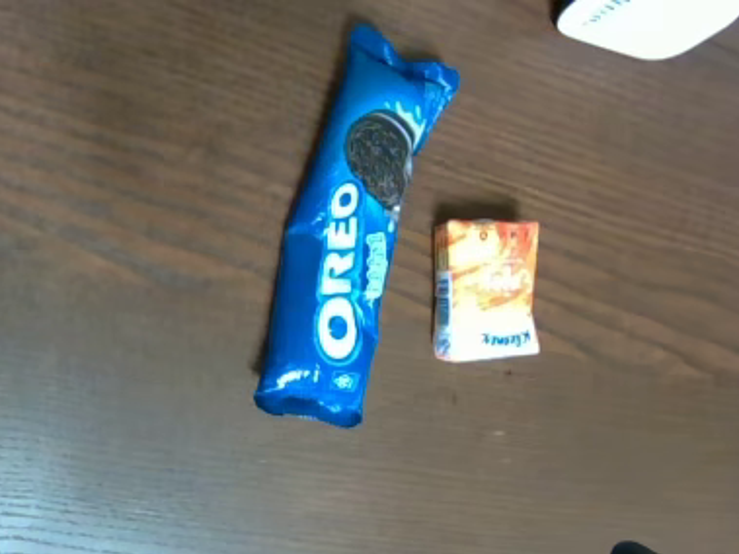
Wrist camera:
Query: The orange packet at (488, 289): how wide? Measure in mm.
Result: 53 mm
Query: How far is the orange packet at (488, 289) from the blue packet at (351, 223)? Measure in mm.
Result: 83 mm
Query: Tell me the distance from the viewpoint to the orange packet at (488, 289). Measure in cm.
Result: 33.2 cm
